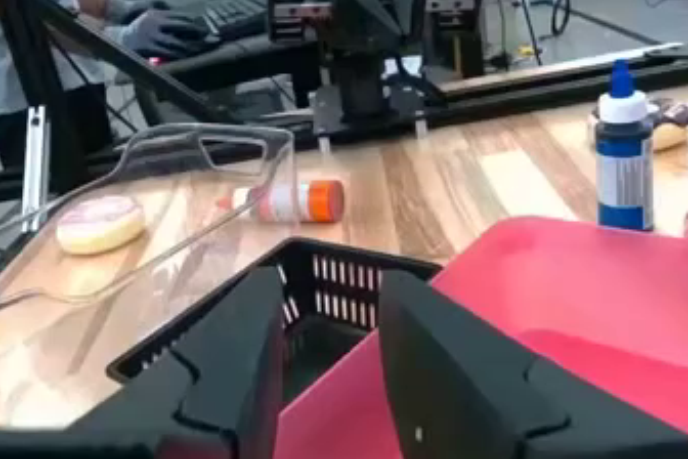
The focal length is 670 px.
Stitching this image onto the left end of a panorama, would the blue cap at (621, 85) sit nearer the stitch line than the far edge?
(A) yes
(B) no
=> A
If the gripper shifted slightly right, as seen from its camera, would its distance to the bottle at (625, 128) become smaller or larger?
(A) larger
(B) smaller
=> B
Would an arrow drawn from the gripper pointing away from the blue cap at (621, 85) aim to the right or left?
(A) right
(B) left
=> B
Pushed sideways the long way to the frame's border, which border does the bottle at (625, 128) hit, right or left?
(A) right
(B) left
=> B
